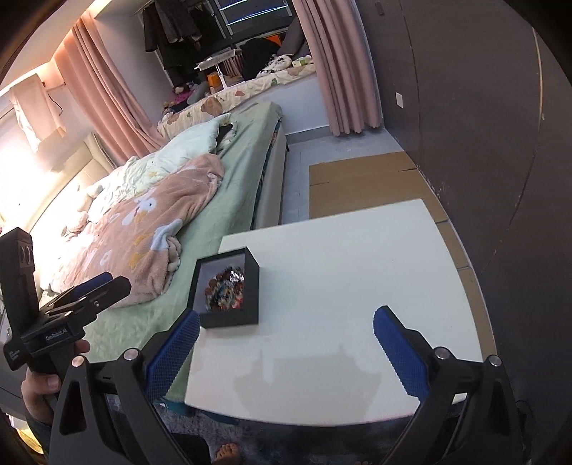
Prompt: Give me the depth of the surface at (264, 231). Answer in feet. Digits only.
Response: 1.5

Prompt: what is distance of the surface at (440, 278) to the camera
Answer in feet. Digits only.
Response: 0.9

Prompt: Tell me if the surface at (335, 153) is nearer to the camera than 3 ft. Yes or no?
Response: no

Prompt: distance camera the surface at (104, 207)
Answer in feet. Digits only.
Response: 3.3

